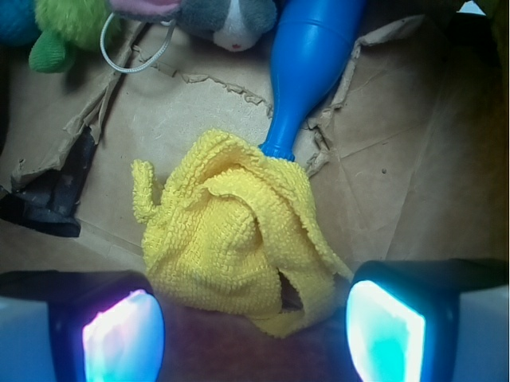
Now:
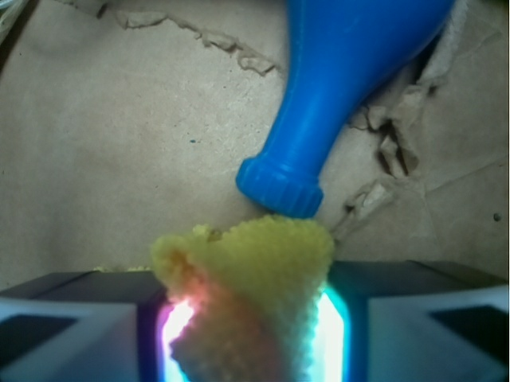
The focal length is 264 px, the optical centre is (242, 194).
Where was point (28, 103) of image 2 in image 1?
[136, 120]
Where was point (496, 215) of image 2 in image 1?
[383, 170]
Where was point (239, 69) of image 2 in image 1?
[245, 102]
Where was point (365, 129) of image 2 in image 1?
[307, 129]
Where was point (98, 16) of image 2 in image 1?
[172, 76]
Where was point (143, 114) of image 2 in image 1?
[198, 126]
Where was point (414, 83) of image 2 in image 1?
[328, 106]
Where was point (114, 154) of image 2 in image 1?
[184, 146]
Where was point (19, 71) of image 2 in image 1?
[129, 103]
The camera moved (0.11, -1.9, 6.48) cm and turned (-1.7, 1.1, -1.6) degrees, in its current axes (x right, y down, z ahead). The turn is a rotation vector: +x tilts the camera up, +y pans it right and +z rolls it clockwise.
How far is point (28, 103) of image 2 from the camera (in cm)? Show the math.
Match in image 1: (136, 120)
Lens distortion: too large to triangulate
Depth by eye ≈ 6.4 cm
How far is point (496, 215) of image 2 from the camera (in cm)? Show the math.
Match in image 1: (383, 170)
Lens distortion: too large to triangulate
Depth by eye ≈ 6.1 cm
